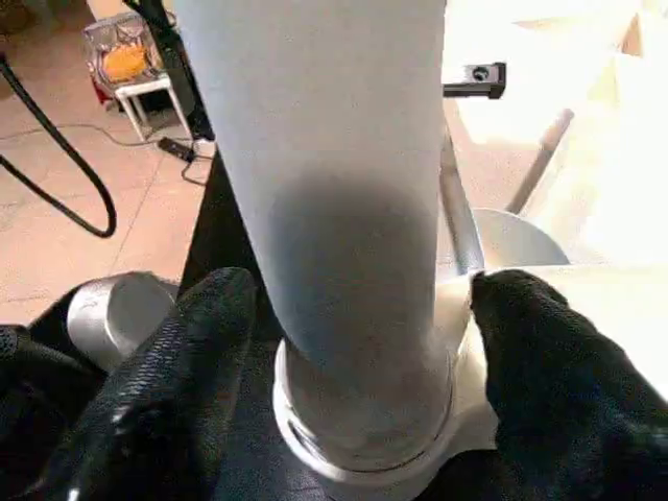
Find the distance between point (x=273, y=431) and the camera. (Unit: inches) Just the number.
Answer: 7.5
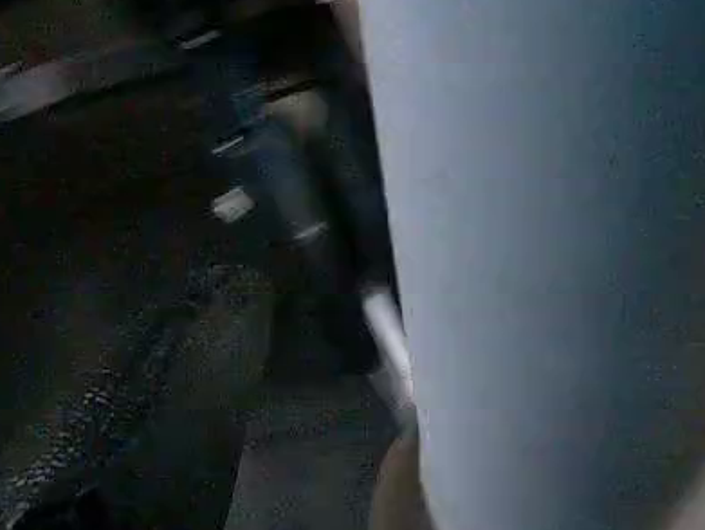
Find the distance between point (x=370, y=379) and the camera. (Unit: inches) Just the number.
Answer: 8.1
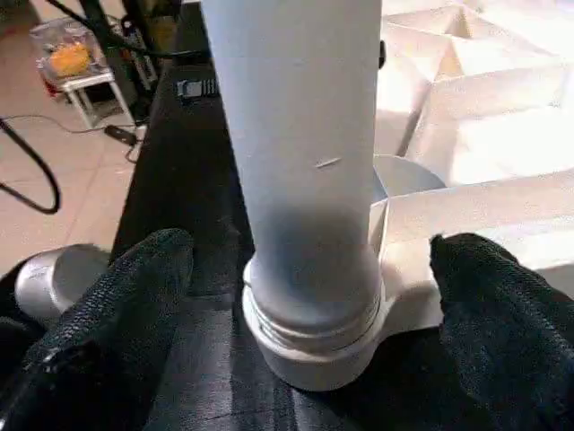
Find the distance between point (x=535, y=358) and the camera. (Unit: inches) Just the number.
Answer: 2.8
